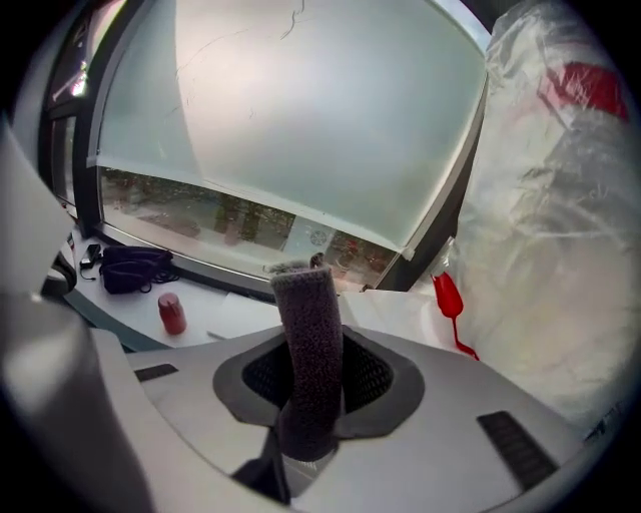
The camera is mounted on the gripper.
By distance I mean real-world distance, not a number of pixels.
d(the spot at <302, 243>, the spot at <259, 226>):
21 cm.
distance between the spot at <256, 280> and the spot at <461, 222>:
70 cm.
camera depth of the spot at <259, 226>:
62 cm.
